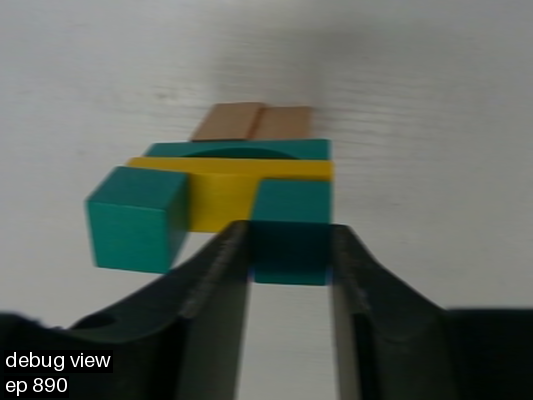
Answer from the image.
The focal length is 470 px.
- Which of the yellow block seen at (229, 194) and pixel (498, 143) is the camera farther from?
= pixel (498, 143)
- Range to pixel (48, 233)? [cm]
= 29.8
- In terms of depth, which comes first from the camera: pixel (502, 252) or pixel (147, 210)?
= pixel (147, 210)
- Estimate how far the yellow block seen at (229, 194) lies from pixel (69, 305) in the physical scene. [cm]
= 21.1
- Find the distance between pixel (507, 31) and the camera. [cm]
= 20.6
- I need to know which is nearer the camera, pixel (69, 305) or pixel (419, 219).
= pixel (419, 219)
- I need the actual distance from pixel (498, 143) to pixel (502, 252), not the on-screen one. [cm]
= 7.0
